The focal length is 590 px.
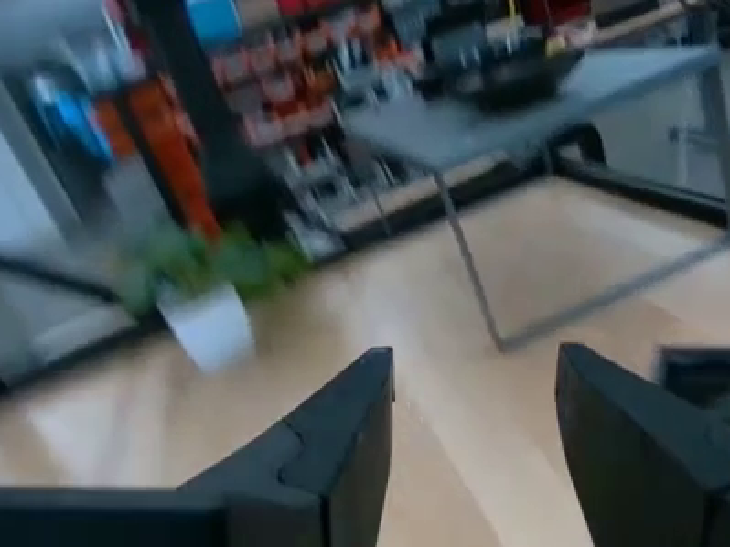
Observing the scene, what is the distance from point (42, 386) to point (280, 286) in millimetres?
295

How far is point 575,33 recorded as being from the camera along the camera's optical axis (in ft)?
7.90

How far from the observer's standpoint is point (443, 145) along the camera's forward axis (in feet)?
1.40

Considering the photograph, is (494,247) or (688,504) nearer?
(688,504)

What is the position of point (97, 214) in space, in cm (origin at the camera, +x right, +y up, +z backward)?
(-193.5, 42.8, -446.3)

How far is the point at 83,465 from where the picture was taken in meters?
0.52

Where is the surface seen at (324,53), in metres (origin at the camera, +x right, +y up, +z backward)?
(-0.147, 0.822, -2.223)

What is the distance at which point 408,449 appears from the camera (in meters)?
0.38

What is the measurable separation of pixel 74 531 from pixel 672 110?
3960mm

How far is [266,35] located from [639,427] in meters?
2.32

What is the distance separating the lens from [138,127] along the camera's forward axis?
8.336ft

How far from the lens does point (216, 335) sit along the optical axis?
576 mm

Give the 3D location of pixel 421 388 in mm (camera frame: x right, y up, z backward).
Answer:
(43, -85, -438)

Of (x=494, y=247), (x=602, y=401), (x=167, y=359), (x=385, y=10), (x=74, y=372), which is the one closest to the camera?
(x=602, y=401)

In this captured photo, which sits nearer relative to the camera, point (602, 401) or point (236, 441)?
point (602, 401)

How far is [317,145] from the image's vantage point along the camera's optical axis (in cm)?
232.4

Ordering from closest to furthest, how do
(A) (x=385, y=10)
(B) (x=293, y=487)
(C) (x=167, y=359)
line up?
(B) (x=293, y=487) < (C) (x=167, y=359) < (A) (x=385, y=10)

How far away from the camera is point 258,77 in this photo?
2235 mm

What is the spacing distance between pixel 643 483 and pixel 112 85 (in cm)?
279.6

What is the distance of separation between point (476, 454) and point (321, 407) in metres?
0.30

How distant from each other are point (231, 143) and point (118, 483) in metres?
0.37

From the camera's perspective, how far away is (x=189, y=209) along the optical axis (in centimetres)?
266.6

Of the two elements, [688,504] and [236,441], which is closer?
[688,504]
